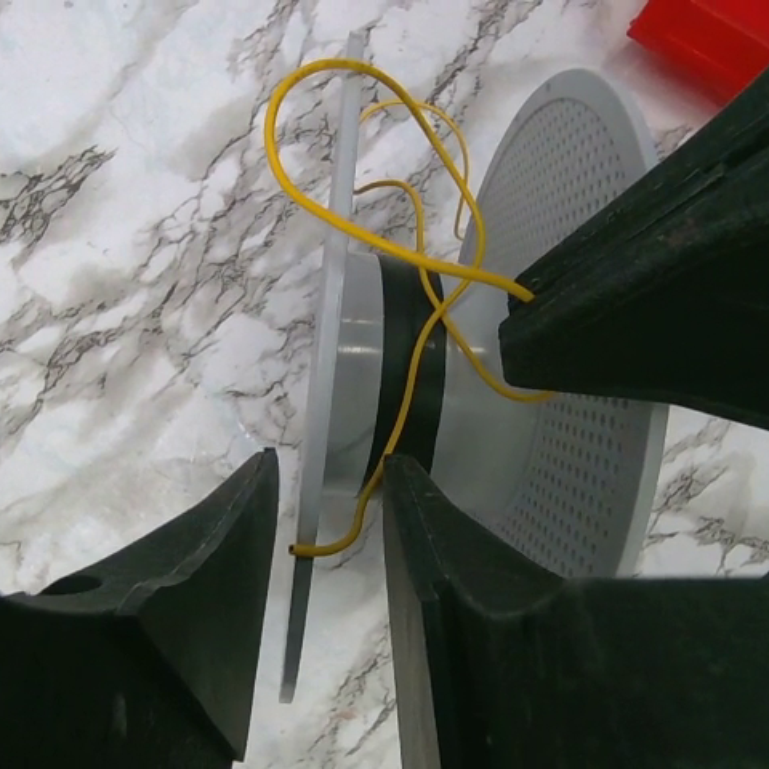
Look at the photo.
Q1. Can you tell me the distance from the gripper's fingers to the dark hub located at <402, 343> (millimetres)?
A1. 43 millimetres

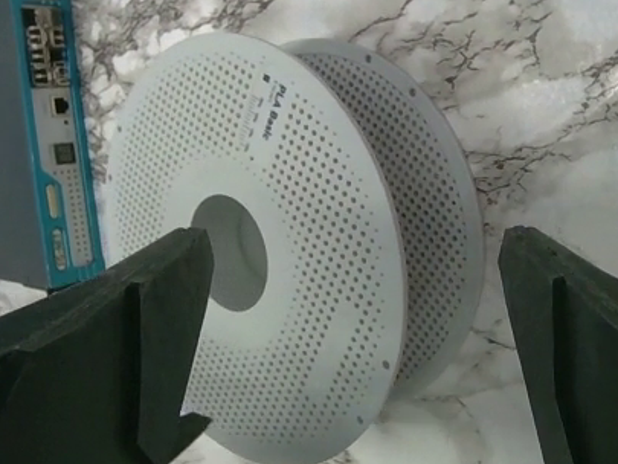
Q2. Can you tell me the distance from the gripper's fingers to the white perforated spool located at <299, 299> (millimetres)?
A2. 110 millimetres

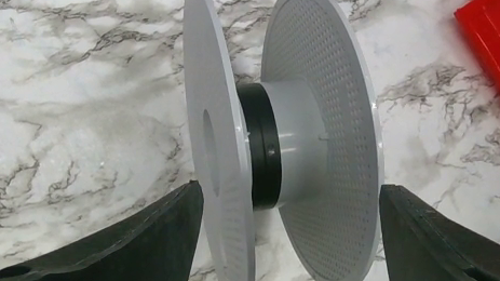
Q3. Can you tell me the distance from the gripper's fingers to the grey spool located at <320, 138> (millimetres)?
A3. 97 millimetres

